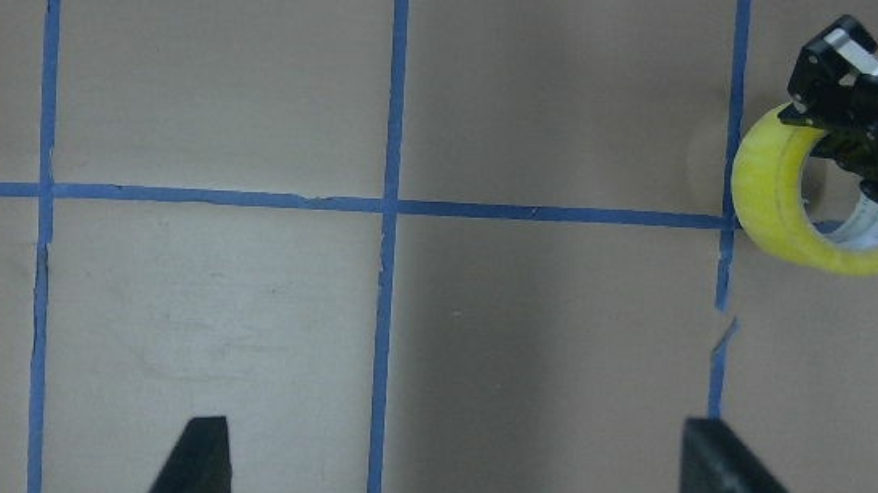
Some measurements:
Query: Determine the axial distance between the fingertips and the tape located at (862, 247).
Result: About 291 mm along the axis.
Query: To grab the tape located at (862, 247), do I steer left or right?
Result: Easy: right.
